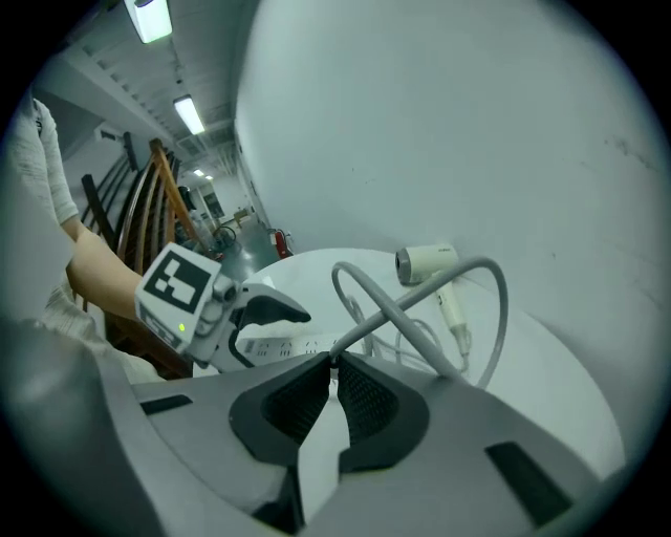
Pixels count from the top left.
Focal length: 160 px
The surface at (259, 296) is how far from the camera?
About 20.6 cm.
Which of the two, the surface at (462, 251) or the surface at (215, 361), is further from the camera?
The surface at (462, 251) sits farther back.
Measure how much further back the surface at (222, 213) is relative to the surface at (358, 181).
306.6 cm more distance.
Camera distance of the surface at (318, 264)?
44.1 cm, roughly.
How far does the surface at (261, 243) lie from the point of view of this shot?
That's 261.7 cm.
